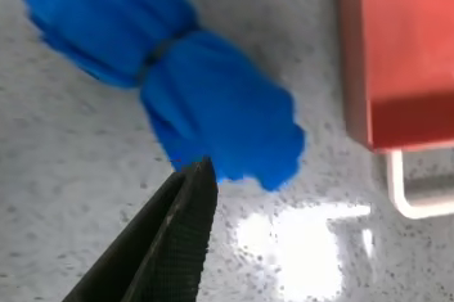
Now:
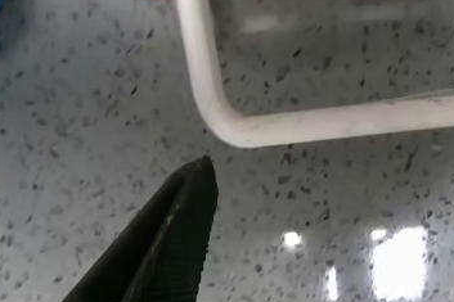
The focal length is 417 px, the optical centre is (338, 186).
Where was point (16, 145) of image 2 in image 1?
[268, 214]
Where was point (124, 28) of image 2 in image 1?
[334, 151]
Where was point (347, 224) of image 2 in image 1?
[439, 248]
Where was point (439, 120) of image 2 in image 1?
out of view
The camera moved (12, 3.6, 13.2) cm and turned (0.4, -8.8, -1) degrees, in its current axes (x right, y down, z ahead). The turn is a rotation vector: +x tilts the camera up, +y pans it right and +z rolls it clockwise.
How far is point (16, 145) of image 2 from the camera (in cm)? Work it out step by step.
Same point in image 1: (268, 214)
Lens distortion: too large to triangulate
Estimated depth: about 15.8 cm
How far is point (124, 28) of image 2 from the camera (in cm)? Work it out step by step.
Same point in image 1: (334, 151)
Lens distortion: small
Without the rotation = (334, 151) rotated by (-0.4, 8.8, 1) degrees = (399, 154)
Parallax in x = 399 - 124 = 275 px
Pixels from centre = 399 - 338 = 61 px
Depth = (focal length * move right - pixels from centre * move ahead) / parallax = (417 * 12 - 61 * 13.2) / 275 = (5004 - 805.2) / 275 = 4198.8 / 275 = 15.3 cm
